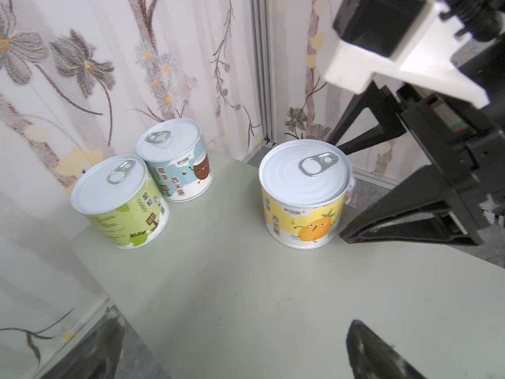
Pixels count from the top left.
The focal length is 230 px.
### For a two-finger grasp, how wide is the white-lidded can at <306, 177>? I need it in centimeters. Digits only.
6.8

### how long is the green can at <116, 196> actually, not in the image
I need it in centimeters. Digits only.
9.6

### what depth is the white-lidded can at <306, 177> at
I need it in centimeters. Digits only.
18.5

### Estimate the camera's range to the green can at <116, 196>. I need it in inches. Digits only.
8.3

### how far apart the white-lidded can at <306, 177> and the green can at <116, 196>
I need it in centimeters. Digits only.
17.3

